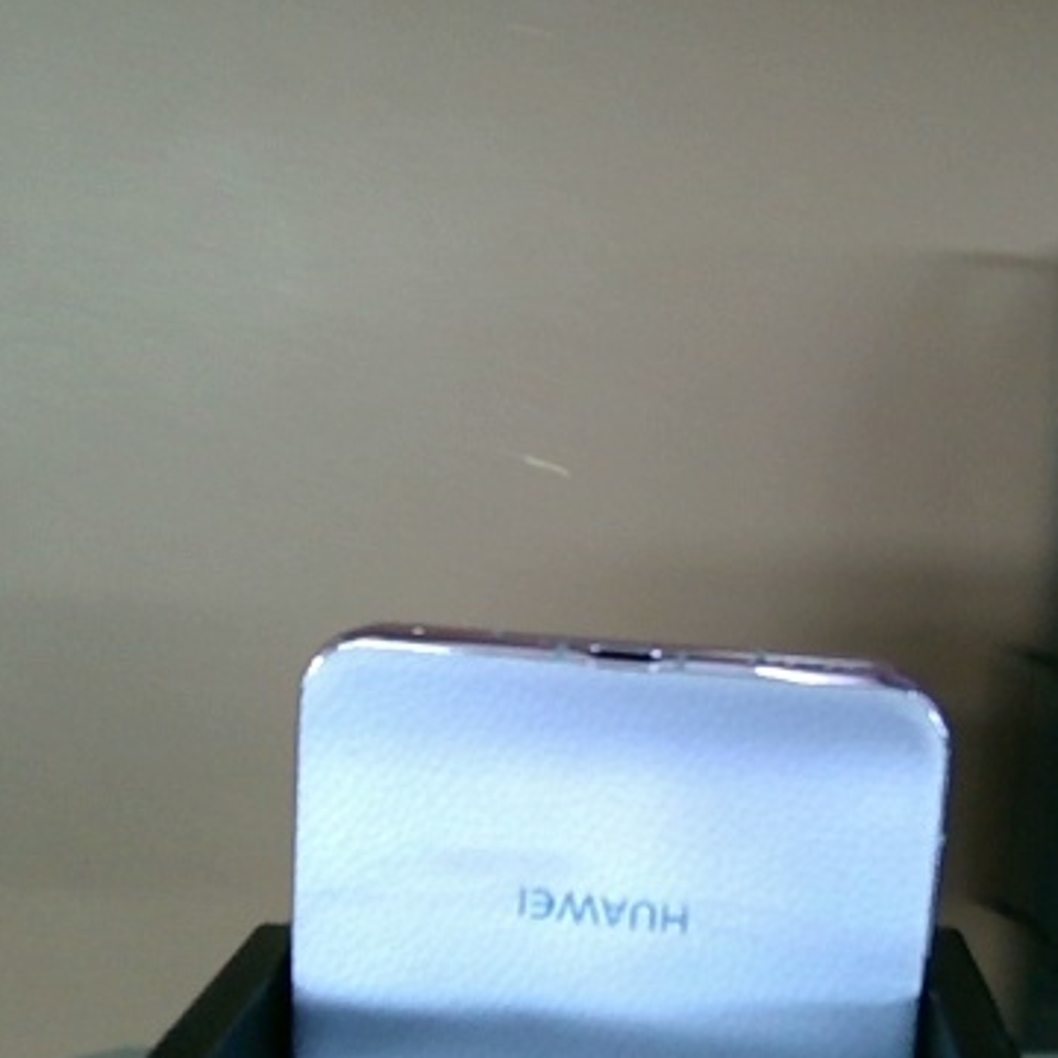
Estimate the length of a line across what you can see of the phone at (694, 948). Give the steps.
True span ≈ 7.4 cm
Endpoints: (291, 940), (929, 953)
Span in the image = √((929 − 291)² + (953 − 940)²) = 638 px
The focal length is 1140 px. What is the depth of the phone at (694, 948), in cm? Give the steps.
Distance = focal length × true span / span in the image = 1140 × 7.4 / 638 = 13.2 cm
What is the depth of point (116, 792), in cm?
36.9
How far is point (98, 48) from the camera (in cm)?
34.2
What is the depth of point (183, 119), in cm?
34.6
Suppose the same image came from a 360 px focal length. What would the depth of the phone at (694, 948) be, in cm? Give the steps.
Distance = focal length × true span / span in the image = 360 × 7.4 / 638 = 4.2 cm
